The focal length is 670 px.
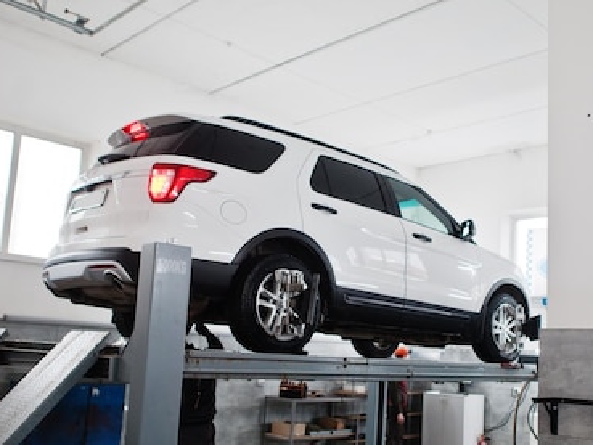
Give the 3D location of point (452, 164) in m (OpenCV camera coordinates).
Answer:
(2.59, -0.96, 10.95)

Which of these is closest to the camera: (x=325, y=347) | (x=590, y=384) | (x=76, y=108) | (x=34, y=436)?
(x=590, y=384)

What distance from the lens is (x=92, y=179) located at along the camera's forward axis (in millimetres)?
3848

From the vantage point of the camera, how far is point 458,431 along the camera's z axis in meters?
9.30

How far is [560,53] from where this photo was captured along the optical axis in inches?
150

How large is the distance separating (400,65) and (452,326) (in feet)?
11.6

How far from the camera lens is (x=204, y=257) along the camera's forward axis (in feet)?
11.3

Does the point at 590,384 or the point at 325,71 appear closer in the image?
the point at 590,384

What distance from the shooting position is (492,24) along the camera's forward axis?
6.36m

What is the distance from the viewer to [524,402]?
9112mm

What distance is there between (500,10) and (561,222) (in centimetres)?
316

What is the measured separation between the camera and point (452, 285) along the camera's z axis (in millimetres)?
4968

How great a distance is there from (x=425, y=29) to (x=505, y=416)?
5.90m

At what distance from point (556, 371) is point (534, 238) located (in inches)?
268

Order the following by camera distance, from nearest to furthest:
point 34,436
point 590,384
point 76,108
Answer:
point 590,384, point 34,436, point 76,108

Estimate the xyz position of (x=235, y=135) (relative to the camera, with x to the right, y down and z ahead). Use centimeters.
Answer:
(-34, -49, 390)

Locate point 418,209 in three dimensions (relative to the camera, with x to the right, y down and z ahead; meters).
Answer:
(0.93, -0.10, 5.02)

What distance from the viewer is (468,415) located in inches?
368

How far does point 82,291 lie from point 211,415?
172cm

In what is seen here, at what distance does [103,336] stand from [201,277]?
0.59 metres

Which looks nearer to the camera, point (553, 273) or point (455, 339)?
point (553, 273)

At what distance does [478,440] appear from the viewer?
31.0 ft
